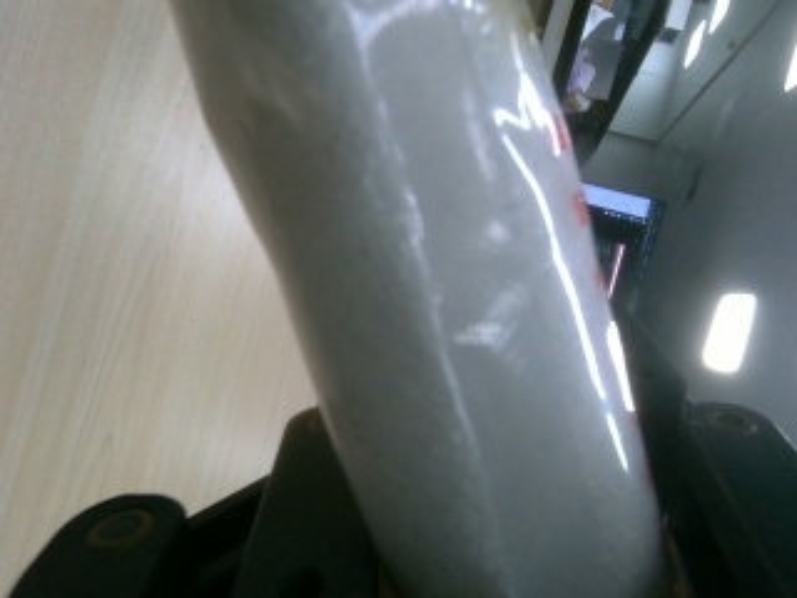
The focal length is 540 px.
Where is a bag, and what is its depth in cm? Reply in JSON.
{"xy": [444, 287], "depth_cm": 5.6}
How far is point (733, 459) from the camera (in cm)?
6.6
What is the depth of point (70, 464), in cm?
21.8
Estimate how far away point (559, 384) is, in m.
0.06
